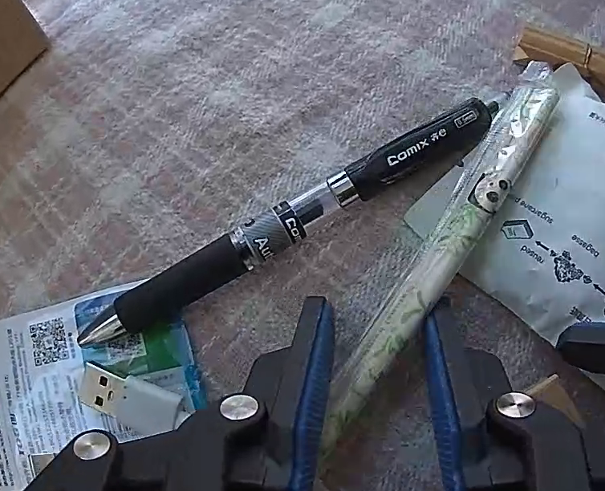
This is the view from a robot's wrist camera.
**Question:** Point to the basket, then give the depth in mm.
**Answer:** The camera can't see the basket from here.

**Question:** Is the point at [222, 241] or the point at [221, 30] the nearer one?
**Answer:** The point at [222, 241]

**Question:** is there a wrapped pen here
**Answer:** Yes

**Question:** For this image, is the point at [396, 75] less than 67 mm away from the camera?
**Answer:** No

